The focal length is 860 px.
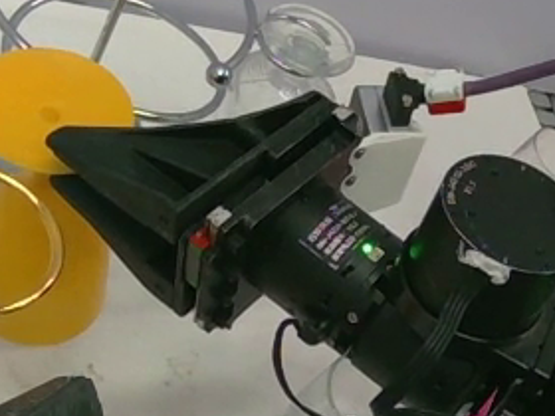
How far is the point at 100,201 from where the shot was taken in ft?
1.309

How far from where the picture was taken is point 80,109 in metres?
0.428

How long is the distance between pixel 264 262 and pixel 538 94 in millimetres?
819

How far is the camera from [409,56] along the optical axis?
98.6 centimetres

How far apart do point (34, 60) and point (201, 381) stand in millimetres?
302

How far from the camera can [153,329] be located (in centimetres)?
65.9

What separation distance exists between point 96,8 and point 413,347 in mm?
571

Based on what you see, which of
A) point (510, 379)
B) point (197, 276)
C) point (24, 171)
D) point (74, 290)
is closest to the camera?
point (510, 379)

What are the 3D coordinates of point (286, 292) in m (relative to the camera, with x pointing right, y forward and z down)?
(0.005, 0.364, 0.036)

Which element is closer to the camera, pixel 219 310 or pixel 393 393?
pixel 393 393

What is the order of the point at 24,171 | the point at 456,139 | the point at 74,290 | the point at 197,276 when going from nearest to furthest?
the point at 197,276
the point at 24,171
the point at 74,290
the point at 456,139

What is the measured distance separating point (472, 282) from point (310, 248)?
0.264 feet

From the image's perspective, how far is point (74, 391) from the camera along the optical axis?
141 millimetres

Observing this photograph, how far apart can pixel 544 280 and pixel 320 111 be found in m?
0.140

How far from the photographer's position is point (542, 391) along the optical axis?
1.088ft

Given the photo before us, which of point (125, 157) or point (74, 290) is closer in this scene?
point (125, 157)

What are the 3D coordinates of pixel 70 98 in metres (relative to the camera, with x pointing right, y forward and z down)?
(-0.097, 0.430, -0.051)

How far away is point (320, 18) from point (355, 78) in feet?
1.351

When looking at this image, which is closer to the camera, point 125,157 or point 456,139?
point 125,157

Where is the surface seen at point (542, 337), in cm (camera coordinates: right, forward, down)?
(10.5, 32.6, 5.1)

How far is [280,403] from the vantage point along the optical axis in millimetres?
670

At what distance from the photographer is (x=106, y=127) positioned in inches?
15.68

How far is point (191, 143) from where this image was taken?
1.286 feet
